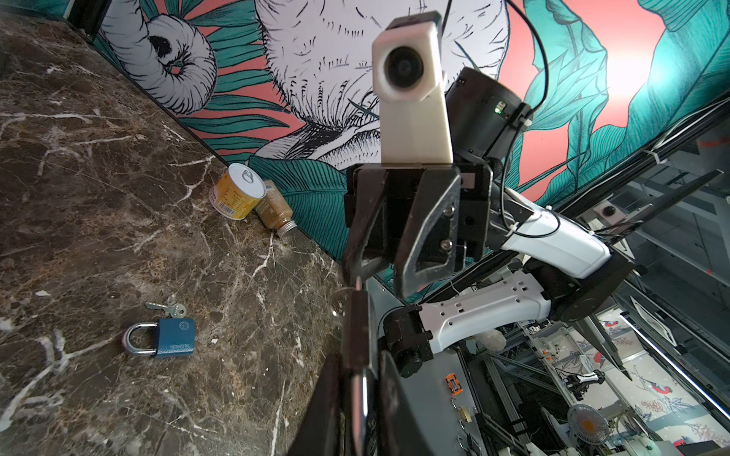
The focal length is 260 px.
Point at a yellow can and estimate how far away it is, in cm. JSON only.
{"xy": [237, 193], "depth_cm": 43.4}
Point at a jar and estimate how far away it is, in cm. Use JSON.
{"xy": [275, 212], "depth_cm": 50.7}
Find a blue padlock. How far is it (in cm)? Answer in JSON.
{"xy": [176, 330], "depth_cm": 27.9}
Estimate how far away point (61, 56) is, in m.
0.39
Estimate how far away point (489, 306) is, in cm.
40.6
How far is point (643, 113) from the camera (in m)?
0.58
